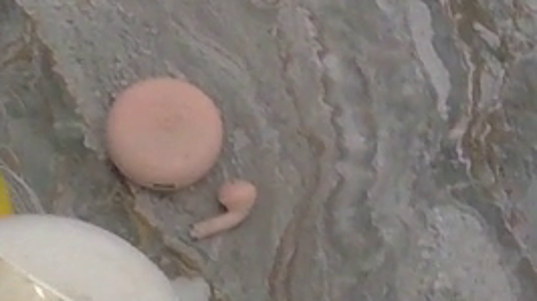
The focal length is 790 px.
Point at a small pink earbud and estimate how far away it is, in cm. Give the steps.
Pixel: (237, 198)
Edges: (209, 238), (247, 183)
Span in pixels = √((247 - 209)² + (238 - 183)²) = 67 px
Actual span ≈ 2.7 cm
Depth = focal length · actual span / span in pixels = 790 · 2.7 / 67 = 31.8 cm
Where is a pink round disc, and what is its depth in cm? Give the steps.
Pixel: (164, 132)
Edges: (105, 134), (223, 134)
Span in pixels = 223 - 105 = 118 px
Actual span ≈ 4.8 cm
Depth = focal length · actual span / span in pixels = 790 · 4.8 / 118 = 32.1 cm
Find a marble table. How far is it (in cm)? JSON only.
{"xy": [505, 53], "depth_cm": 38.8}
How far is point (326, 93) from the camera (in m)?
0.36
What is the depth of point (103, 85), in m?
0.35
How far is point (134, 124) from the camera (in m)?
0.32
